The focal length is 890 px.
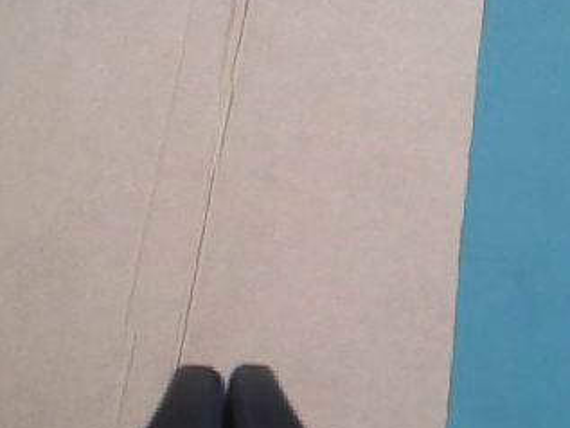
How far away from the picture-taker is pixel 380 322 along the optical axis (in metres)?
0.33

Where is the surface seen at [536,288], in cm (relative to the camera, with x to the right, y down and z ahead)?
(9.6, 2.9, 35.2)

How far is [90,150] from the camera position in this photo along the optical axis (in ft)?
1.07

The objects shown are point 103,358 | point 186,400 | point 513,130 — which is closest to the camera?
point 186,400

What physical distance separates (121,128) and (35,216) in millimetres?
47

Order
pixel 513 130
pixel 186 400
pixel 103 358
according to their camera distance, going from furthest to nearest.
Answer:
pixel 513 130 > pixel 103 358 > pixel 186 400

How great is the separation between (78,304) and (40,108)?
7.6cm

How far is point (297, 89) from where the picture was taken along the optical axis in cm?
35.4

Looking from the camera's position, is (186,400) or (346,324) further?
(346,324)

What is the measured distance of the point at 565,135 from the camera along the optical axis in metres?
0.38

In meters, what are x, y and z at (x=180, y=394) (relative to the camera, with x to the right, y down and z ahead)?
(-0.013, 0.022, 0.108)

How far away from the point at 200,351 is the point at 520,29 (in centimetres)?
19.5

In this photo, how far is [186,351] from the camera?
1.029 ft

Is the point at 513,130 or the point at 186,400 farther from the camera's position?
the point at 513,130

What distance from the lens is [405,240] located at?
1.135 ft

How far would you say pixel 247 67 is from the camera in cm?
35.2

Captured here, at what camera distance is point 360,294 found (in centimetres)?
33.5

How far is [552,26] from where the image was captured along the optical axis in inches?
15.37

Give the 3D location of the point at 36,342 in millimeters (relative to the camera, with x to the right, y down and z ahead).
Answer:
(-86, 45, 303)

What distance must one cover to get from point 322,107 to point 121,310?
114 millimetres

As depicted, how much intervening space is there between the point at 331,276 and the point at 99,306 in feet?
0.28

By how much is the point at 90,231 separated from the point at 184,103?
0.206ft
